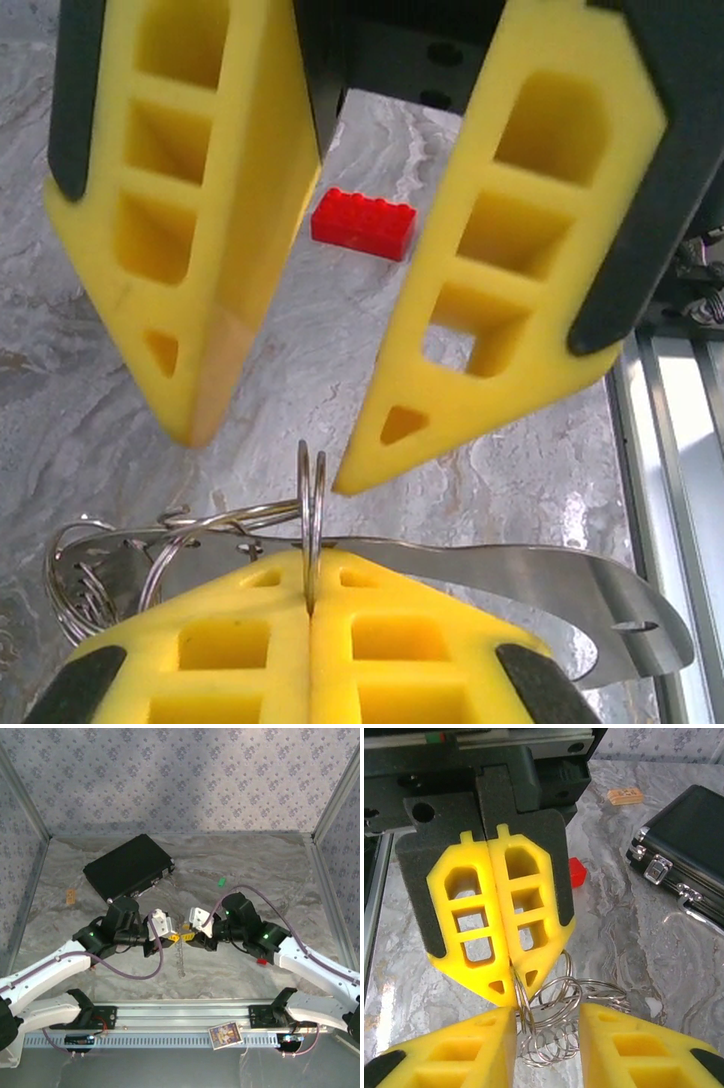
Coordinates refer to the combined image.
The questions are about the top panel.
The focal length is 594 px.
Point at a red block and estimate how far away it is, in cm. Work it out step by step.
Location: (364, 224)
Opposite edges: (355, 250), (370, 196)
Apparent size = √((370 − 355)² + (250 − 196)²) = 56 px
True size ≈ 3.7 cm
Depth = focal length × true size / apparent size = 594 × 3.7 / 56 = 39.2 cm
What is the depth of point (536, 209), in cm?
6.5
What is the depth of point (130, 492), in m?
0.307
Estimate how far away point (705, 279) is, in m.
0.350
